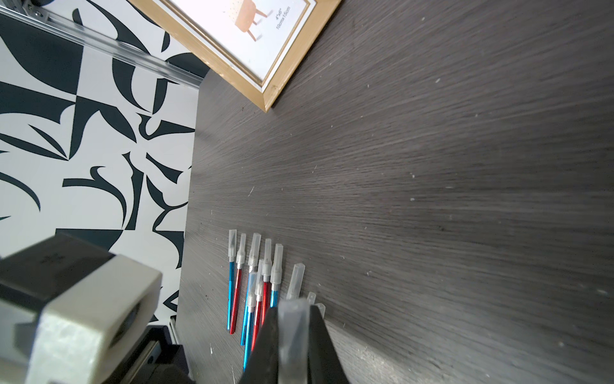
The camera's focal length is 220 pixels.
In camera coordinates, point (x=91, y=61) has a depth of 57.6 centimetres.
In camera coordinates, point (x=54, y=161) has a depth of 52.9 centimetres.
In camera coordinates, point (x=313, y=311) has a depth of 8.7 centimetres.
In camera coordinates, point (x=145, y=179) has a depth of 63.6 centimetres.
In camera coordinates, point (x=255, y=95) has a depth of 28.2 centimetres.
